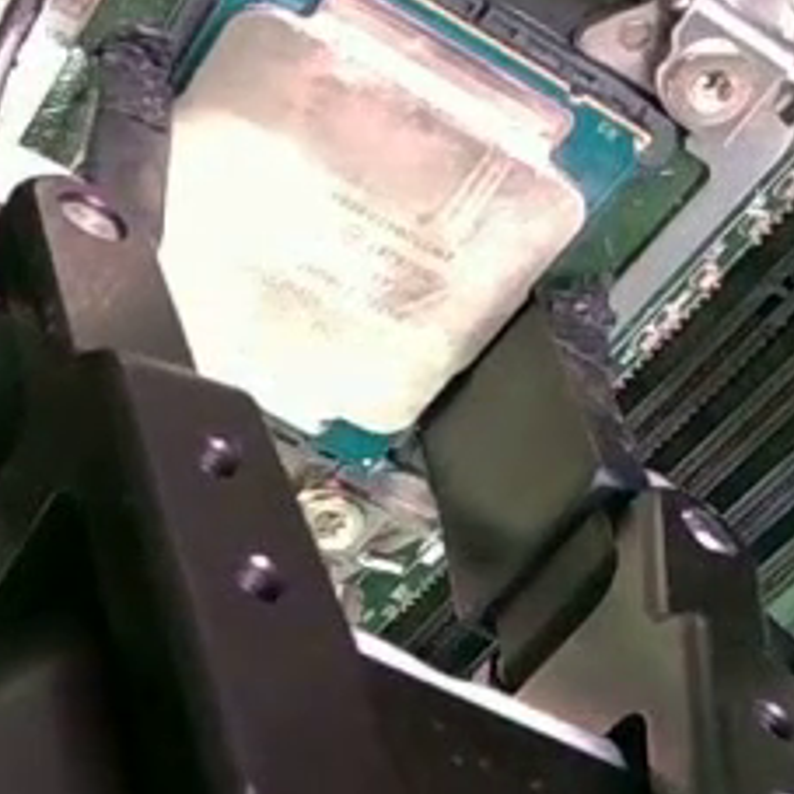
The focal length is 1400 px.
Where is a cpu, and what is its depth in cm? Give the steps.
Position in the image: (376, 194)
Edge pixels: (177, 97), (523, 296)
Span in pixels = √((523 - 177)² + (296 - 97)²) = 399 px
Physical span ≈ 4.3 cm
Distance from the camera = focal length · physical span / span in pixels = 1400 · 4.3 / 399 = 15.1 cm
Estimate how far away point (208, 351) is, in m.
0.156
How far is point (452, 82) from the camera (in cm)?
13.7
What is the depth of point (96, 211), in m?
0.112
